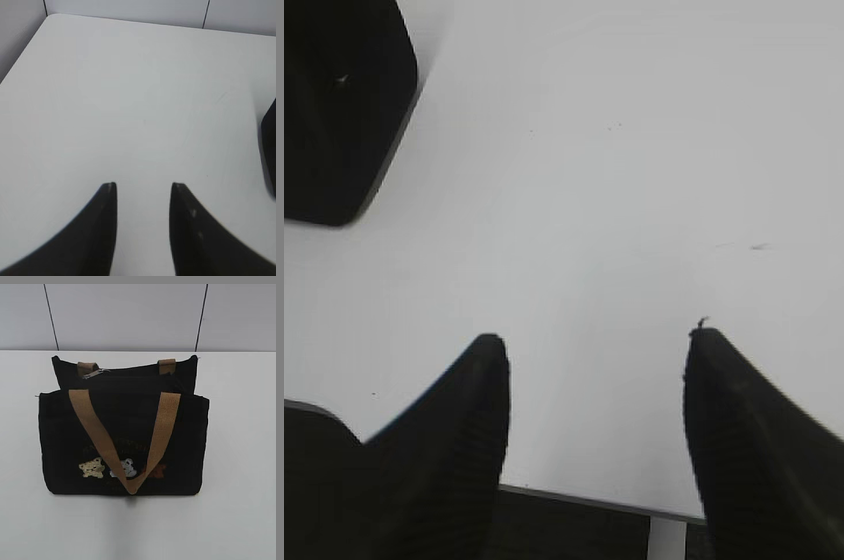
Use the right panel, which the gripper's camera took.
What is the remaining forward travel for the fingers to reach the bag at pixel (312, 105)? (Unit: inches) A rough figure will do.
9
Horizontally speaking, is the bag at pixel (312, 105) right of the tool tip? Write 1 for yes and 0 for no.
0
